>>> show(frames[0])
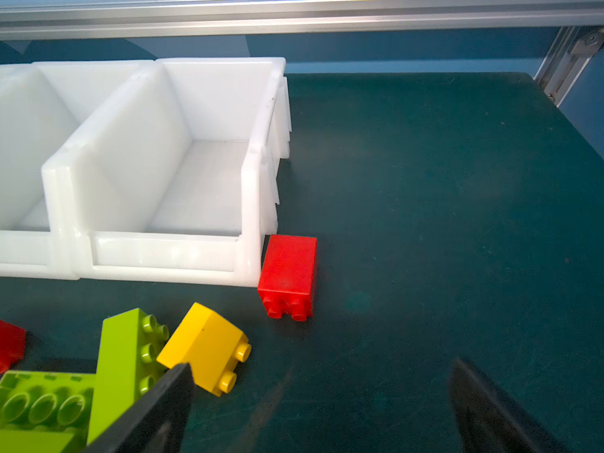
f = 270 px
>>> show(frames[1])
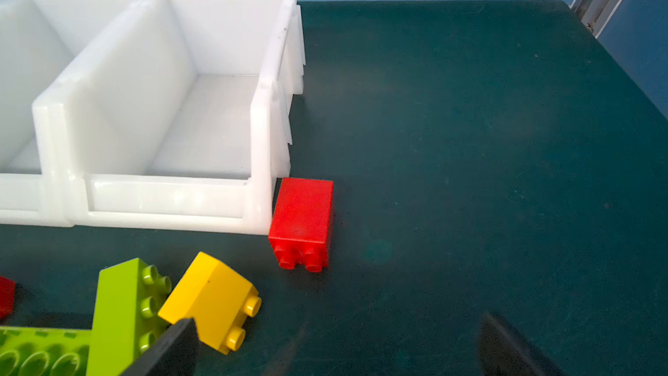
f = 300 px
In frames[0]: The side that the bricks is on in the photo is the left.
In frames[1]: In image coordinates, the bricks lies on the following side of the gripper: left.
